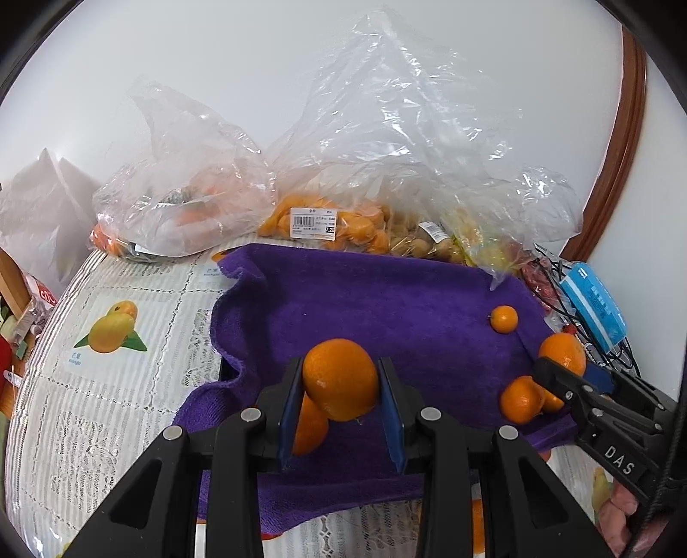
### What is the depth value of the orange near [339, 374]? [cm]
9.9

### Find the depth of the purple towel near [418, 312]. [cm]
26.0

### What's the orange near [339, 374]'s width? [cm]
3.0

